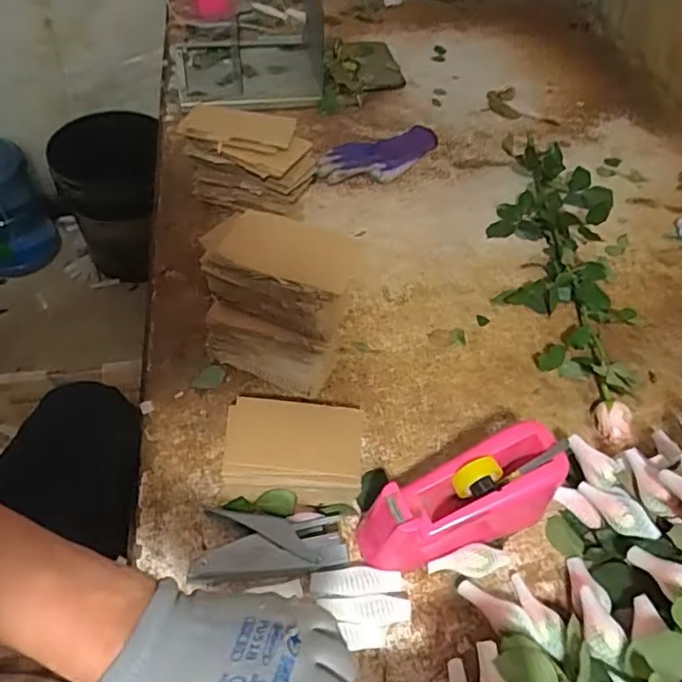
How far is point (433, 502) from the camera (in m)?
0.533
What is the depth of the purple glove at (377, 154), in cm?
96.0
